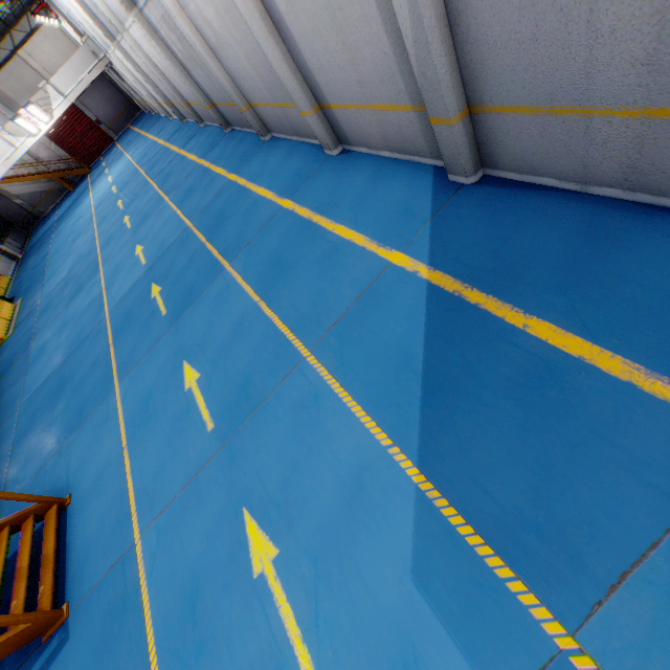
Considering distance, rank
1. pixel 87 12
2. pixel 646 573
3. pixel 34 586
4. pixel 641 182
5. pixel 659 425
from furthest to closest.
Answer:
pixel 87 12 → pixel 34 586 → pixel 641 182 → pixel 659 425 → pixel 646 573

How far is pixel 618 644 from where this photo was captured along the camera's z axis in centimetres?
232

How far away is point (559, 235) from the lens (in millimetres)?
3998

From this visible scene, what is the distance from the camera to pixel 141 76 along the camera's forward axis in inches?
680

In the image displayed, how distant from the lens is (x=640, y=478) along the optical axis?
2.65 metres

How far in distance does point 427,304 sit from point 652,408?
2440 mm

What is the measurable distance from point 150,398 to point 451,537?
6287 millimetres

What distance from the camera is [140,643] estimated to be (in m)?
4.29

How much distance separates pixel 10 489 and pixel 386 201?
11132mm

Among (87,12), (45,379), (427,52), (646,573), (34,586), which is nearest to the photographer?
(646,573)

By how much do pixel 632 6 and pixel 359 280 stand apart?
3.78 meters

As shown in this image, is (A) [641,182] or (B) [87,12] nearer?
(A) [641,182]

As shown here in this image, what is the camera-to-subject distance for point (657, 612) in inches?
90.4

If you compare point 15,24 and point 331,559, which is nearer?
point 331,559

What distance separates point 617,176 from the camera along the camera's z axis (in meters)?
3.64

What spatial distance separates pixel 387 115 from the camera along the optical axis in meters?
5.67

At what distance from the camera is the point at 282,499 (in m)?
4.22

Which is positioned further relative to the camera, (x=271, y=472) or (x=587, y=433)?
(x=271, y=472)

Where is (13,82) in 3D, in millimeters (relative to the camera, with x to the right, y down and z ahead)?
(-26726, -20990, 27812)

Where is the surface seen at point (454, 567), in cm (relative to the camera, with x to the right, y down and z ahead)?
(107, 208, 299)

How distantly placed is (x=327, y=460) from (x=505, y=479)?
199cm

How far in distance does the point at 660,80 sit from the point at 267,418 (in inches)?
215

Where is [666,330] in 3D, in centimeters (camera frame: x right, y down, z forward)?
(299, -4, 302)
